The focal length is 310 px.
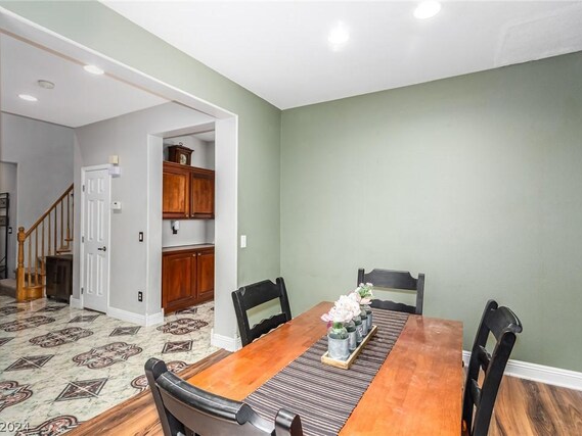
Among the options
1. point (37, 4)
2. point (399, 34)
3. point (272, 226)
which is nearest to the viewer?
point (37, 4)

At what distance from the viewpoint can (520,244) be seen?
8.70ft

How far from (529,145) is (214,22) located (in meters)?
2.75

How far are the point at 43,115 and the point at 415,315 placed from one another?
5246mm

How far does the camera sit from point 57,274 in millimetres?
5061

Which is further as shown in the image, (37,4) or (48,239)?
(48,239)

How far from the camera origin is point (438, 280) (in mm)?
2958

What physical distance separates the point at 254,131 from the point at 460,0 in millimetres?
2163

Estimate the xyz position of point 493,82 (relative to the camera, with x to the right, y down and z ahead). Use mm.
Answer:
(1840, -1235, 2756)

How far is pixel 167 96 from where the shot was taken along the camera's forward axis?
260 centimetres

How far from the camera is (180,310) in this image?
15.2 feet

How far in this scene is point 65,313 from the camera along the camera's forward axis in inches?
176

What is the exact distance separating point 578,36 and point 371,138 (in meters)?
1.72

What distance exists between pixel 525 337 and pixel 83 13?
4086 millimetres

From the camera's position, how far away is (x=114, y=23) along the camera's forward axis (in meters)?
2.03

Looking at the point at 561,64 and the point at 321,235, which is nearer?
the point at 561,64

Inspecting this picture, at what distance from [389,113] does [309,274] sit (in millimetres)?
2010

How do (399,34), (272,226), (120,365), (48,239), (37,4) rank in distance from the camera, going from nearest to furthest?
(37,4) → (399,34) → (120,365) → (272,226) → (48,239)

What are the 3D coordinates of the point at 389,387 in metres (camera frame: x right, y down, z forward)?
(0.39, 0.68, 1.22)

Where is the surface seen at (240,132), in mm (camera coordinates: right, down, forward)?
(-529, -908, 3233)

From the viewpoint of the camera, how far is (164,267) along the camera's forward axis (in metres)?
4.32

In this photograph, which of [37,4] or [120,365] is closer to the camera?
[37,4]

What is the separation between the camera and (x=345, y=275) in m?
3.45
